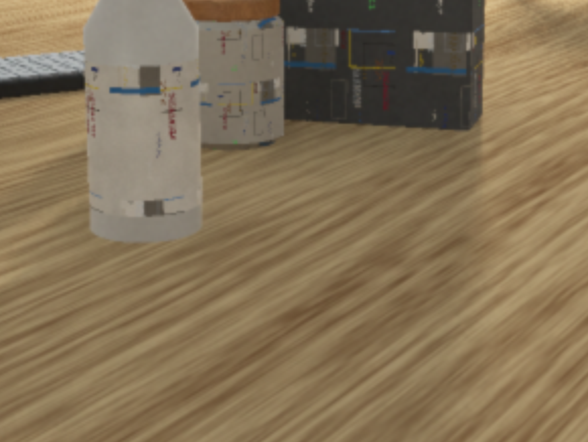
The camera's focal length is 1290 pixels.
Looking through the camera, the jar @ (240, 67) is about 0.91 metres away.
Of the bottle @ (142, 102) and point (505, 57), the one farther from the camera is point (505, 57).
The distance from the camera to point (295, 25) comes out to 1.01 metres.
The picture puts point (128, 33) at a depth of 0.69 metres.
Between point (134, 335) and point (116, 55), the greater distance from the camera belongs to point (116, 55).
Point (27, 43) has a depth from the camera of 1.43 metres.
